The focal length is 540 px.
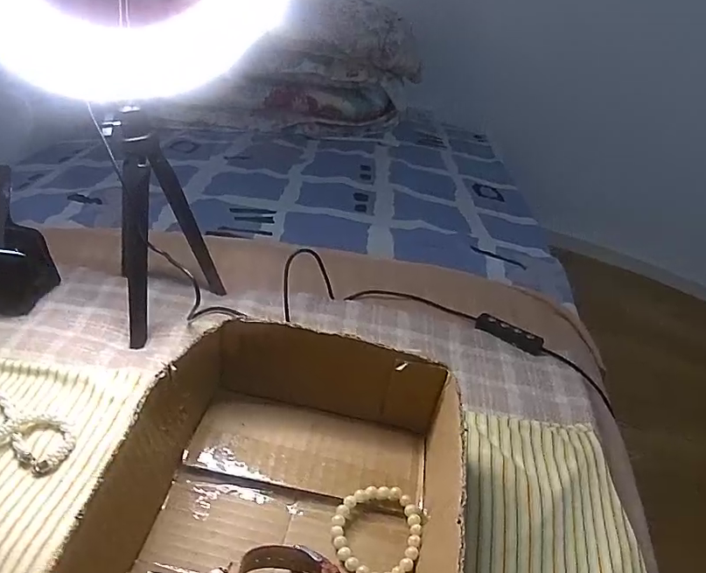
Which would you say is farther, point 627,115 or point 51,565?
point 627,115

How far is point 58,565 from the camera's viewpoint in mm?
183

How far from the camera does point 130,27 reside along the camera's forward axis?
35.8 centimetres

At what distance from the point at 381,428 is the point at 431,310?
0.194 m

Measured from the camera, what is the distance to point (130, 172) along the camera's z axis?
419 mm

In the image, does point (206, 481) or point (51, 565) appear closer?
point (51, 565)

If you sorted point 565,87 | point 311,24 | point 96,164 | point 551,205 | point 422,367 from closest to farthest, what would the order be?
point 422,367 → point 96,164 → point 311,24 → point 565,87 → point 551,205

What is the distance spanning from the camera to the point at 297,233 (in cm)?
69.8

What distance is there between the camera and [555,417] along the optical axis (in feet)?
1.395

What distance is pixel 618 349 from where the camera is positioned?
127.9 centimetres

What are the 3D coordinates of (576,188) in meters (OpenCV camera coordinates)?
(0.738, -0.358, 1.664)

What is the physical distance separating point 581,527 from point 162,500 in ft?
0.919

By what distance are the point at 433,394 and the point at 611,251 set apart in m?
1.643

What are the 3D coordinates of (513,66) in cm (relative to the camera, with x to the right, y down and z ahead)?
(50.6, -68.5, 149.9)

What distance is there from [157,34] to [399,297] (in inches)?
13.21

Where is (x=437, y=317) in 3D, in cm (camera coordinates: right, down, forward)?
(8.4, 2.8, 53.1)

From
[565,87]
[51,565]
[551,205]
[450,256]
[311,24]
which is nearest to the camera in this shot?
[51,565]

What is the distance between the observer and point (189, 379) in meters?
0.333

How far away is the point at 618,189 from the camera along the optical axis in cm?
164.4

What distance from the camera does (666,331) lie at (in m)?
1.431

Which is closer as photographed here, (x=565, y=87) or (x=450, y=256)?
(x=450, y=256)

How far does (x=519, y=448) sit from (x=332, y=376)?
151mm

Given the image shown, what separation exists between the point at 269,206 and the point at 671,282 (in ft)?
5.286
